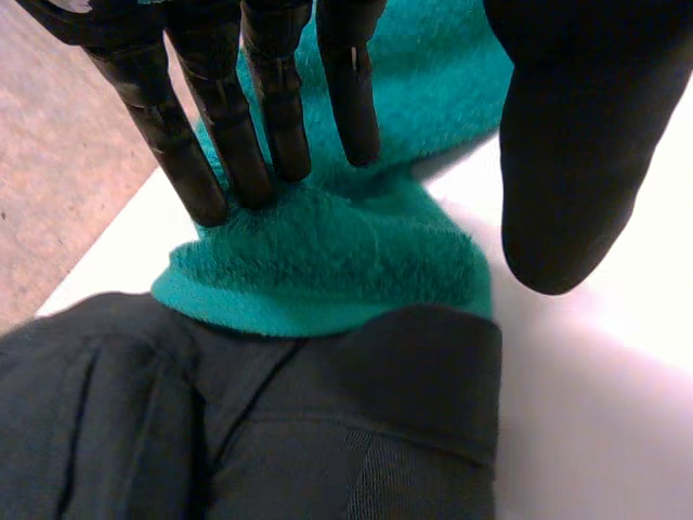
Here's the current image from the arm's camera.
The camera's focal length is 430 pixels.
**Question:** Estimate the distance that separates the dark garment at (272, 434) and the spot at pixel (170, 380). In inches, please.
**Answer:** around 1.6 inches

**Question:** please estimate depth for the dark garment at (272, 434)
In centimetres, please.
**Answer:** around 11.4 centimetres

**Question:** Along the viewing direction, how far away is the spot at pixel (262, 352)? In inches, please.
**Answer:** around 5.4 inches

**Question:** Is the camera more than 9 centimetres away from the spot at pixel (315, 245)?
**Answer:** yes

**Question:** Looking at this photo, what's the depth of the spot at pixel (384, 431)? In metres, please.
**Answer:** around 0.100 metres

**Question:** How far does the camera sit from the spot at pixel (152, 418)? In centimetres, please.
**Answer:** around 12.0 centimetres

